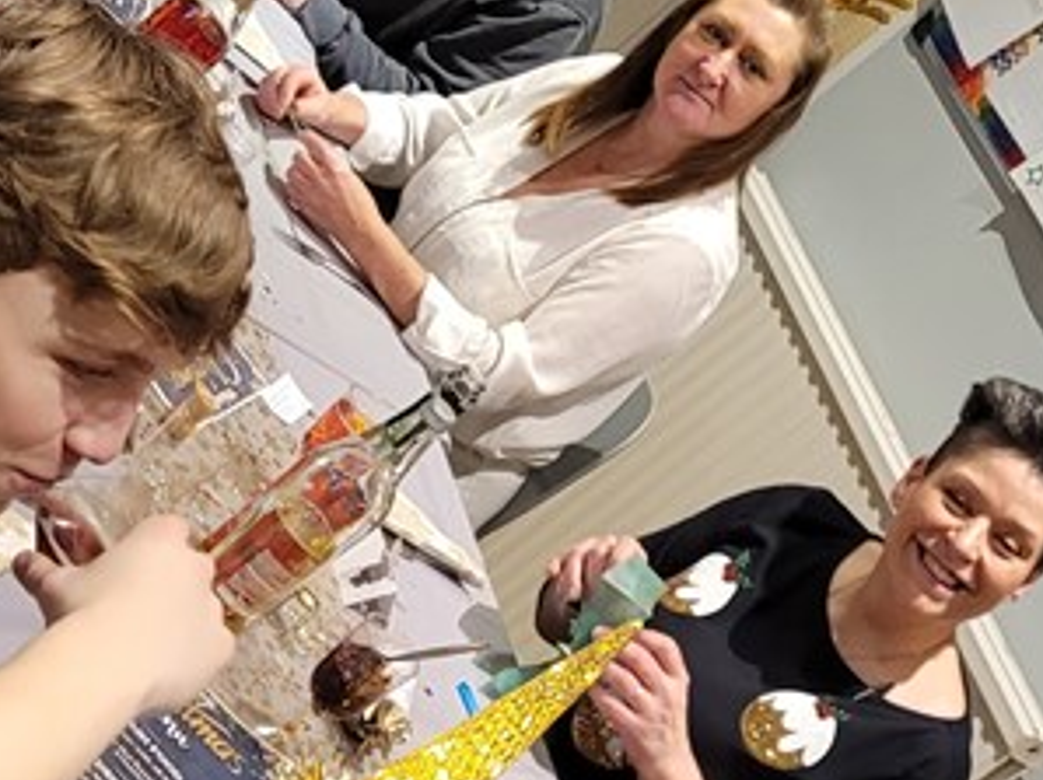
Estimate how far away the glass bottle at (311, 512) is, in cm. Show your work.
Opposite edges: (216, 590), (443, 406)
True size ~ 23.6 cm
Apparent size = sqrt((443 - 216)**2 + (590 - 406)**2) = 292 px
Focal length ~ 2530 px
Distance = focal length * true size / apparent size = 2530 * 23.6 / 292 = 204.5 cm
